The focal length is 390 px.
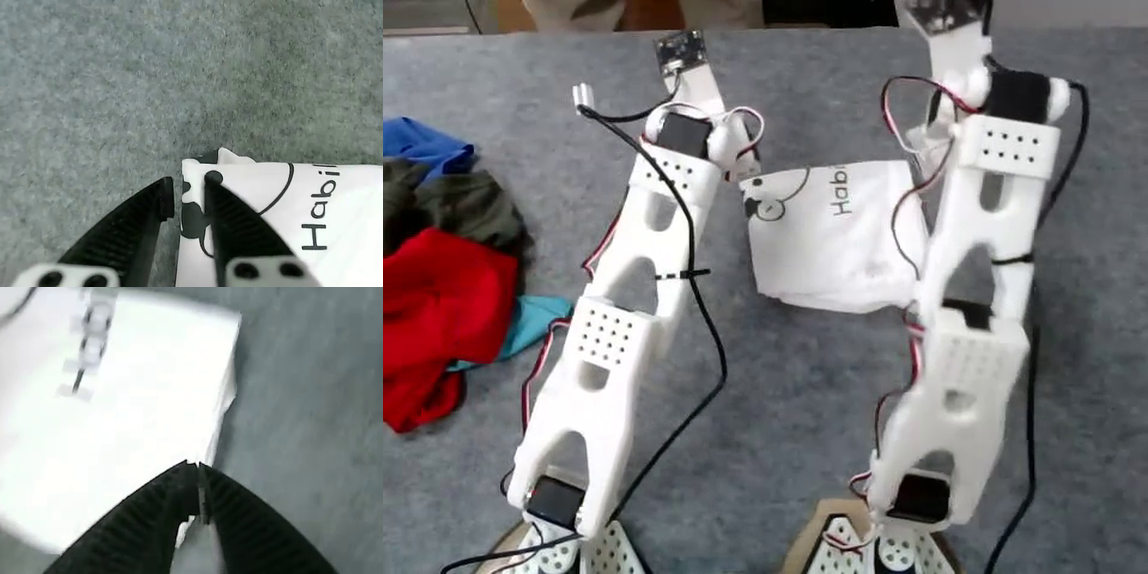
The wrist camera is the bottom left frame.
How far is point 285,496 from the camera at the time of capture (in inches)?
9.67

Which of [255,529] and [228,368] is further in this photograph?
[228,368]

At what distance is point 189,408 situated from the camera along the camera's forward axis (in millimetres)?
231

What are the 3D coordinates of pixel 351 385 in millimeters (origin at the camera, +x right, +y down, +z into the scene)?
(99, -28, 239)

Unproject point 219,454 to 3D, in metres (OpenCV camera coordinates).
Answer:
(0.017, 0.015, 0.238)

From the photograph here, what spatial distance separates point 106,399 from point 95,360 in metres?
0.023

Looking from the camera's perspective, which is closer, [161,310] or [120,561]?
[120,561]

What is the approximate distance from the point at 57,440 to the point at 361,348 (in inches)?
7.46

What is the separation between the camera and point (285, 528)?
101mm

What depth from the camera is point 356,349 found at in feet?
0.775

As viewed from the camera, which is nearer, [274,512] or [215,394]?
[274,512]

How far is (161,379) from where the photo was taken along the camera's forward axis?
228 millimetres

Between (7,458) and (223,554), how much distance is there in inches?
7.00

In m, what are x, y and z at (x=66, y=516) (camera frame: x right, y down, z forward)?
(-0.075, 0.052, 0.239)

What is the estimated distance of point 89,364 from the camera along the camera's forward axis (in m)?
0.225

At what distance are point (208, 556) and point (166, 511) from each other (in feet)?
0.501

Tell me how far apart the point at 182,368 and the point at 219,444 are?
0.167 feet

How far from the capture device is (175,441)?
0.234 m

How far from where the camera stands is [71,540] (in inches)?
9.55

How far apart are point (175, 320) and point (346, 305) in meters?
0.103

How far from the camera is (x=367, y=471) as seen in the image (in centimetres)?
24.8
